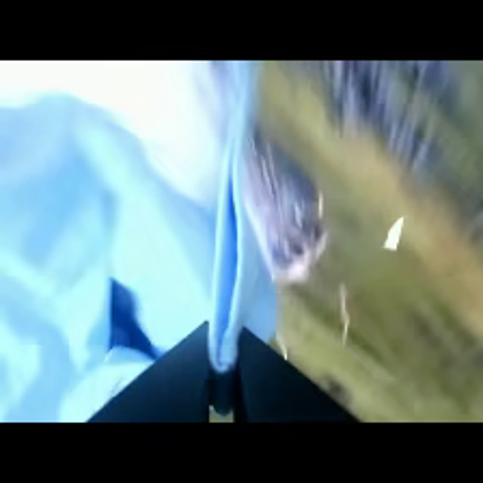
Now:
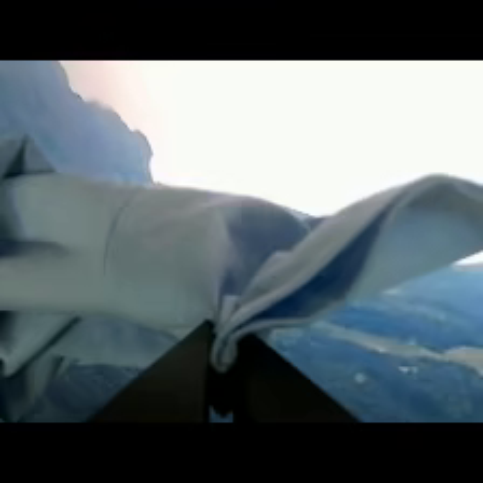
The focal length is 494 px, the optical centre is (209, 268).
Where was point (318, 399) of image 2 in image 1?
on the gripper
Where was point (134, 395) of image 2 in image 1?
on the gripper
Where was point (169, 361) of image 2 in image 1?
on the gripper
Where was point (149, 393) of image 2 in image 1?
on the gripper
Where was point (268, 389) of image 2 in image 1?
on the gripper
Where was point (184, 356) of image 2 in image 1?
on the gripper
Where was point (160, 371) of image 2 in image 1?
on the gripper
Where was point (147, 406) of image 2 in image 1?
on the gripper
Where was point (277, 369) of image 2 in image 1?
on the gripper
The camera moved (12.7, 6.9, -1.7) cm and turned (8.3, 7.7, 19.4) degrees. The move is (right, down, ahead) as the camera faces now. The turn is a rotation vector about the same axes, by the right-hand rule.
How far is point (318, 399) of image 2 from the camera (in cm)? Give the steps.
In image 1: it moves with the camera, so can't triangulate
Depth by eye ≈ 12.8 cm
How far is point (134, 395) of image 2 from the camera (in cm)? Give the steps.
In image 1: it moves with the camera, so can't triangulate
Depth by eye ≈ 13.0 cm
